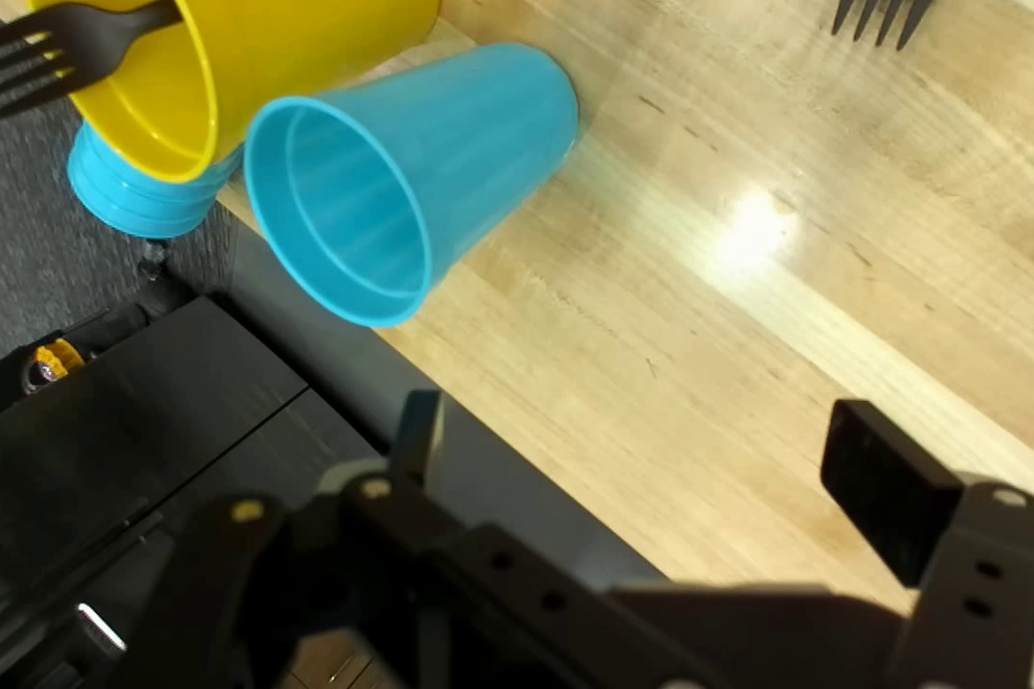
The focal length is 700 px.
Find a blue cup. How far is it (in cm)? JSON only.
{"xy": [398, 161], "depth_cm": 18.9}
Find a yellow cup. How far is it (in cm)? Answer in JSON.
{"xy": [254, 51], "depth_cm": 21.3}
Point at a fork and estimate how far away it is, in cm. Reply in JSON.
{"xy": [88, 34], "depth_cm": 23.5}
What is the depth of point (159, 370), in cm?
215.9
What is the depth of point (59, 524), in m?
1.77
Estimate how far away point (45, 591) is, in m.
1.67
